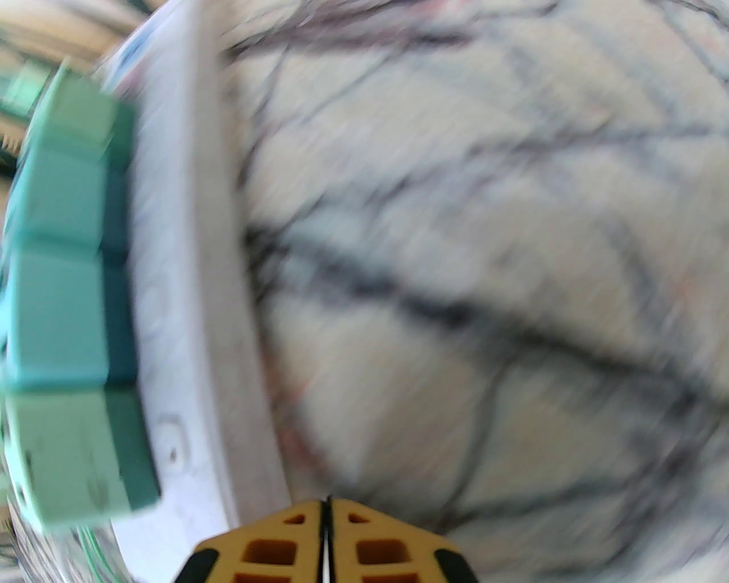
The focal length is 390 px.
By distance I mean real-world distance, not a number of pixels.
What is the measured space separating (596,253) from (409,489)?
81mm

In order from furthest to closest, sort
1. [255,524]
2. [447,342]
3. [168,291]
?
[168,291], [447,342], [255,524]

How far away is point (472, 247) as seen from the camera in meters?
0.10

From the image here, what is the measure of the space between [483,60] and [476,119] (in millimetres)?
26

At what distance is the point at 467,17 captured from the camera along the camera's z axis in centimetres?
10.2

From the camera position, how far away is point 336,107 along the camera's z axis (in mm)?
123

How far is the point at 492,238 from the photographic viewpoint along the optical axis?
93 millimetres

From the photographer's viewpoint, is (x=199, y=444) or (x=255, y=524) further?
(x=199, y=444)

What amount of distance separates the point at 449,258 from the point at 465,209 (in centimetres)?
1.4

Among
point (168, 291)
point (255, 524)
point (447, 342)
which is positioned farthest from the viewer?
point (168, 291)

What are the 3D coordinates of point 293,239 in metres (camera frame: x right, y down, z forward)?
(-0.011, -0.018, 0.123)

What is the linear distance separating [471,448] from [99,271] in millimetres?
133

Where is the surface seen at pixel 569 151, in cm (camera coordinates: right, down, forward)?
(6.7, -4.0, 8.4)

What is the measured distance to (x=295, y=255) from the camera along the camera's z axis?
0.12m

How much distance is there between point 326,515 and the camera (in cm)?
8.2

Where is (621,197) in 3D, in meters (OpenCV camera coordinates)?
(0.078, -0.026, 0.076)

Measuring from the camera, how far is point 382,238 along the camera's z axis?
0.355 ft

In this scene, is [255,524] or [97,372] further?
[97,372]

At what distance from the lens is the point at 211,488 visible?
0.10 m

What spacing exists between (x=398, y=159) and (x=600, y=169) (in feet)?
0.20

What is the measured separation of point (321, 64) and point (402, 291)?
9.7 centimetres

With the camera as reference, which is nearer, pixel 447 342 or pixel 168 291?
pixel 447 342

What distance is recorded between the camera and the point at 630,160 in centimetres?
7.4
